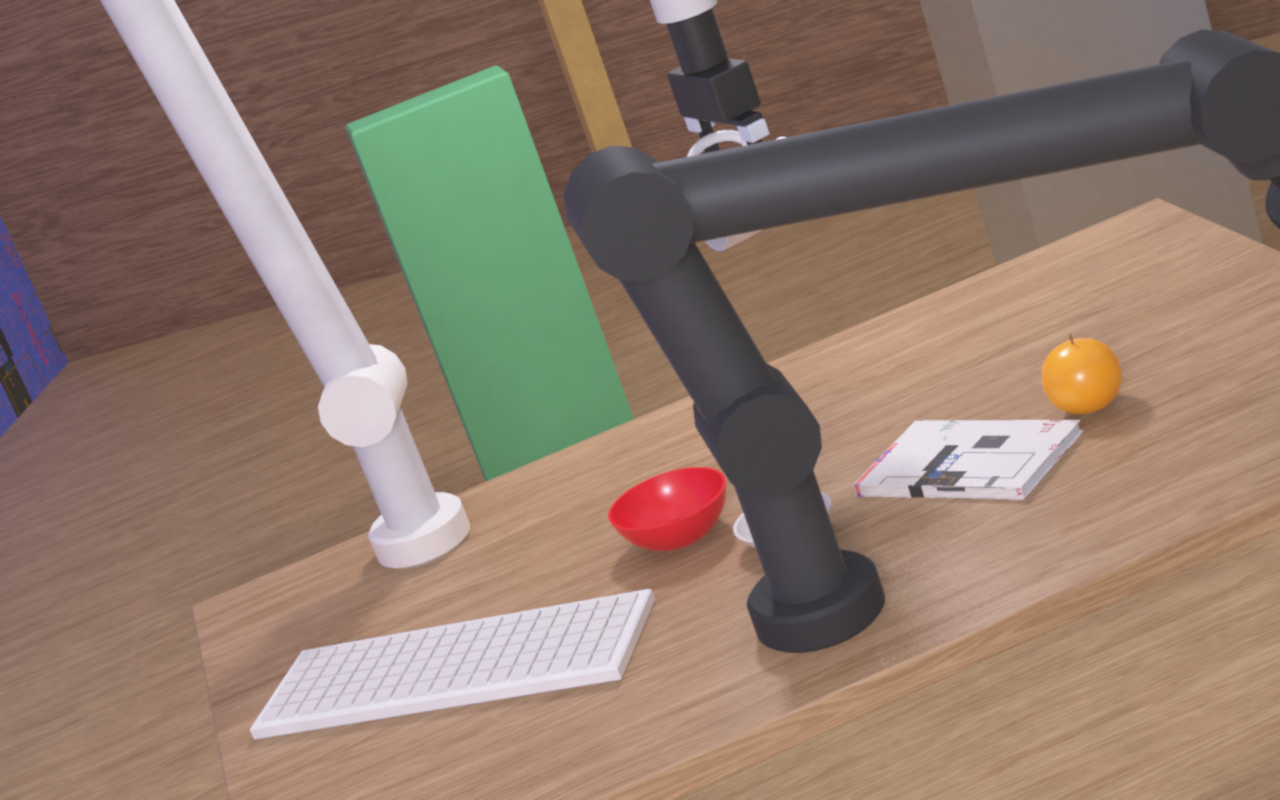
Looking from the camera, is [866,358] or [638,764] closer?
[638,764]

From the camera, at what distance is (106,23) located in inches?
203.45

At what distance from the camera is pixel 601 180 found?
1.682 meters

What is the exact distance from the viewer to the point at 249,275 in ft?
17.685

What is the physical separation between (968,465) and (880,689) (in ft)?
1.037

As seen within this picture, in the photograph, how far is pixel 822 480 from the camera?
2.110m

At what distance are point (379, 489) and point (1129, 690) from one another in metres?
1.026

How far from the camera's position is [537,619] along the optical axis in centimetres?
200.8

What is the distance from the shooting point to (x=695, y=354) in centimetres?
174.3

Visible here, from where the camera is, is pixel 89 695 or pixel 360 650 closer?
pixel 360 650

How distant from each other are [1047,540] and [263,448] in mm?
2879

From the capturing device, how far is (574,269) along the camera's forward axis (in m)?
3.208

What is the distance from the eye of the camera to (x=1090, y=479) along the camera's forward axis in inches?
76.29

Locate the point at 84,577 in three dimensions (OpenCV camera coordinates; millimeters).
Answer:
(-1043, 333, 4204)

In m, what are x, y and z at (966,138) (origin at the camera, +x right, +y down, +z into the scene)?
(0.245, -0.197, 1.683)

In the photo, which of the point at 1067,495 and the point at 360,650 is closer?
the point at 1067,495

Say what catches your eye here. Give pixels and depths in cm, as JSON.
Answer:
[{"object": "bowl", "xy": [670, 508], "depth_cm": 213.3}]

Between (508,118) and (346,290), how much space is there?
89.91 inches
